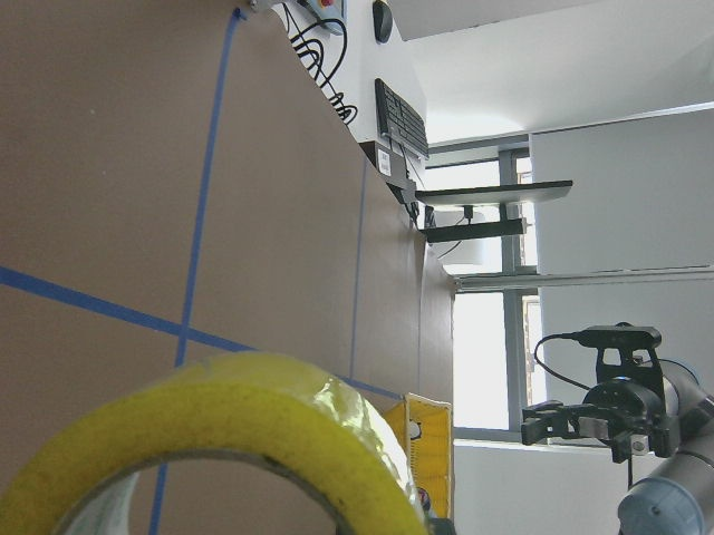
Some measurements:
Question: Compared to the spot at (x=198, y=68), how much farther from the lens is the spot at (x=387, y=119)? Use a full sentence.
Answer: The difference in camera distance, the spot at (x=387, y=119) minus the spot at (x=198, y=68), is 86.1 cm.

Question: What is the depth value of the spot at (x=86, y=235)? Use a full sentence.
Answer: The camera sees the spot at (x=86, y=235) at a depth of 36.4 cm.

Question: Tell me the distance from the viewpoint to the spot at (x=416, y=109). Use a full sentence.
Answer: Looking through the camera, the spot at (x=416, y=109) is about 174.0 cm away.

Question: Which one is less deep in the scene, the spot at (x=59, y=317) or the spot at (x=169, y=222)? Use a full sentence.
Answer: Looking at the spot at (x=59, y=317) and the spot at (x=169, y=222), the camera sits closer to the spot at (x=59, y=317).

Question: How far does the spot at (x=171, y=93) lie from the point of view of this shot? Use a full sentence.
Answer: The estimated depth of the spot at (x=171, y=93) from the camera is 45.3 cm.

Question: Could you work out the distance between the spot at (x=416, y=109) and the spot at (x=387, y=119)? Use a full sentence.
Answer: The real-world distance between the spot at (x=416, y=109) and the spot at (x=387, y=119) is approximately 43.4 cm.

